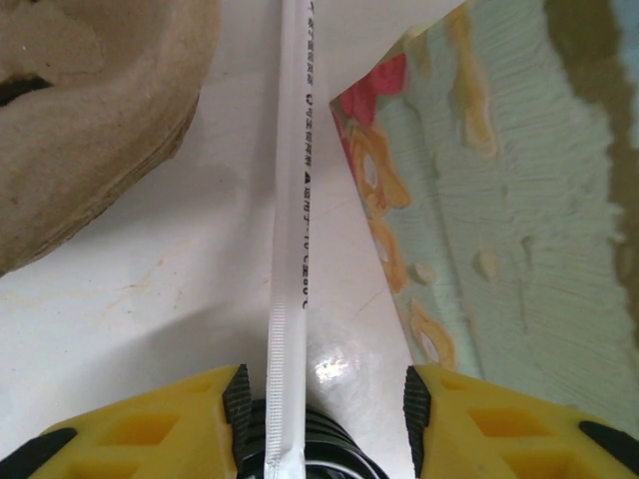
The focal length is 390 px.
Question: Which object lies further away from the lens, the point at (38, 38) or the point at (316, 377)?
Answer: the point at (316, 377)

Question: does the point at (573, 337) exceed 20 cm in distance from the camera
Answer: no

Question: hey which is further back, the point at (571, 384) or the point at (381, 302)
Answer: the point at (381, 302)

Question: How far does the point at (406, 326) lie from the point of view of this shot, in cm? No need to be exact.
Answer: approximately 17 cm

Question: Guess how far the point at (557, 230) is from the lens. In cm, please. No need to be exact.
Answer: approximately 8 cm

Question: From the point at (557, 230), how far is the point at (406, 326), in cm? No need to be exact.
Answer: approximately 10 cm

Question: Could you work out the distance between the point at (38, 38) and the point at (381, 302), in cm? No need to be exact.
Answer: approximately 15 cm

